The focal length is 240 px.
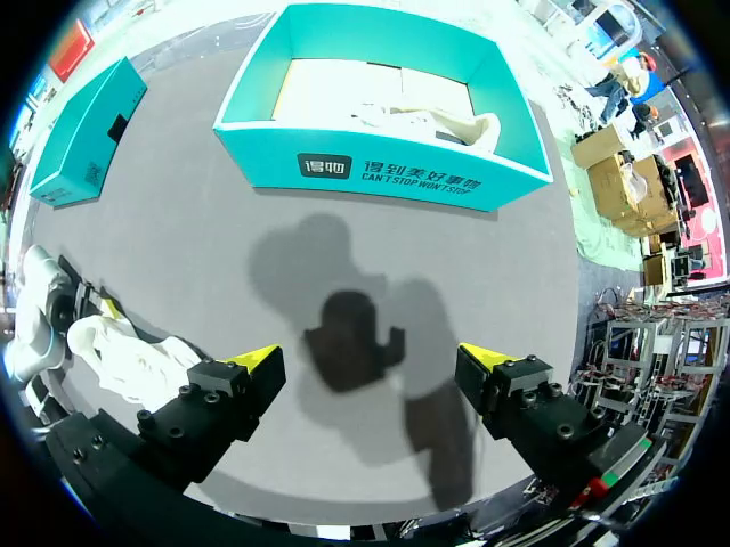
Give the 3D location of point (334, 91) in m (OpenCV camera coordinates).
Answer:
(-0.059, -0.285, 0.328)

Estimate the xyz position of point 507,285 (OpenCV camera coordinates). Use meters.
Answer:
(0.219, 0.037, 0.343)

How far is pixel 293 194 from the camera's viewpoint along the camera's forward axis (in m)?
0.306

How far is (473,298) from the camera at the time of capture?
331 mm

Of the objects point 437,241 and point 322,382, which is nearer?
point 322,382

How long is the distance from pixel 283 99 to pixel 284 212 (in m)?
0.204

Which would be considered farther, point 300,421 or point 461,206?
point 461,206

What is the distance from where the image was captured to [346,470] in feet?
0.884

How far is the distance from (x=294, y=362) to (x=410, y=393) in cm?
16.3

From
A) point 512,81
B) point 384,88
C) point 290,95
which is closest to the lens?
point 512,81

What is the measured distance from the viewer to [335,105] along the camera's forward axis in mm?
325

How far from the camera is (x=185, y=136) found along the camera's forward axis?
28.6cm

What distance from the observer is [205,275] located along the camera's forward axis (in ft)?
0.902

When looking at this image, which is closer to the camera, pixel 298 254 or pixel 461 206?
pixel 298 254

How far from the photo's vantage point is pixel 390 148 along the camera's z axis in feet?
0.670

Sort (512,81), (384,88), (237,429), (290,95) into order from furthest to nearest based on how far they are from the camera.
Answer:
1. (384,88)
2. (290,95)
3. (512,81)
4. (237,429)

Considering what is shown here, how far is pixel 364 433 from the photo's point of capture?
283 mm

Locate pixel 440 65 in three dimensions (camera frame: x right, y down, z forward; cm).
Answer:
(13.4, -37.6, 33.3)

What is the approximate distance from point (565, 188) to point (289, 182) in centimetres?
56.8

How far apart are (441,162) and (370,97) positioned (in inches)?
8.73

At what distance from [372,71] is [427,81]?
106mm

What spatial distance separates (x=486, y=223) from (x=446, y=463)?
414 mm

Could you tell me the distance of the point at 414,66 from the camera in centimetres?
34.6
